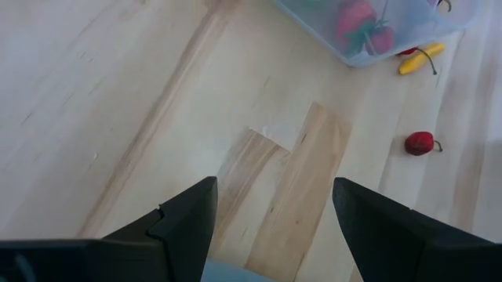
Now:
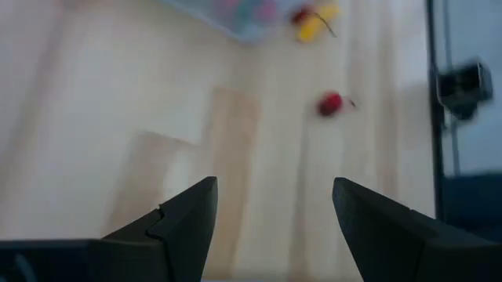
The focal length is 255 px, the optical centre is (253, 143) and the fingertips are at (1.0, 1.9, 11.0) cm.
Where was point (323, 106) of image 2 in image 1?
[410, 141]
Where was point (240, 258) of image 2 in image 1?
[308, 265]
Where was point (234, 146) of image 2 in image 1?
[321, 160]
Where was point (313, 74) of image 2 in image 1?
[406, 108]
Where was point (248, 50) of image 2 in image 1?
[350, 75]
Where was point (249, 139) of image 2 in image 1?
[336, 156]
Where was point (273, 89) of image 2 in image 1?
[366, 115]
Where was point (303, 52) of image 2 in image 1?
[401, 85]
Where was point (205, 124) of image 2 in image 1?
[300, 135]
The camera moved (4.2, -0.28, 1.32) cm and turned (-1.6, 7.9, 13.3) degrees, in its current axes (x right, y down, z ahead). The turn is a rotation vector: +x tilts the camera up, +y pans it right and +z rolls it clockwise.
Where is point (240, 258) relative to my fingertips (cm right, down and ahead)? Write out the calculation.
Same point in image 1: (308, 265)
Lens distortion: small
With the camera's turn undone = (308, 265) rotated by (1.6, -7.9, -13.3) degrees = (296, 242)
Disparity in x = 296 - 240 = 56 px
Pixels from centre = 296 - 253 = 43 px
Depth = (focal length * move right - pixels from centre * move ahead) / disparity = (255 * 4.2 - 43 * 1.32) / 56 = (1071 - 56.76) / 56 = 1014.24 / 56 = 18.1 cm
Right of the camera = (x - centre x) * depth / focal length = (240 - 253) * 18.1 / 255 = -0.9 cm
Down from the camera = (y - centre y) * depth / focal length = (258 - 143) * 18.1 / 255 = 8.2 cm
From the fingertips = (right, down, depth) - fingertips = (-0.9, 8.2, 18.1) - (1.0, 1.9, 11.0) = (-1.9, 6.3, 7.1) cm
Between the fingers? no
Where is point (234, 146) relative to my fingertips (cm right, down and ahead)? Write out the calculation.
Same point in image 1: (321, 160)
Lens distortion: small
With the camera's turn undone = (321, 160) rotated by (1.6, -7.9, -13.3) degrees = (286, 141)
Disparity in x = 286 - 234 = 52 px
Pixels from centre = 286 - 253 = 33 px
Depth = (focal length * move right - pixels from centre * move ahead) / disparity = (255 * 4.2 - 33 * 1.32) / 52 = (1071 - 43.56) / 52 = 1027.44 / 52 = 19.8 cm
Right of the camera = (x - centre x) * depth / focal length = (234 - 253) * 19.8 / 255 = -1.5 cm
Down from the camera = (y - centre y) * depth / focal length = (146 - 143) * 19.8 / 255 = 0.2 cm
From the fingertips = (right, down, depth) - fingertips = (-1.5, 0.2, 19.8) - (1.0, 1.9, 11.0) = (-2.5, -1.7, 8.8) cm
Between the fingers? no
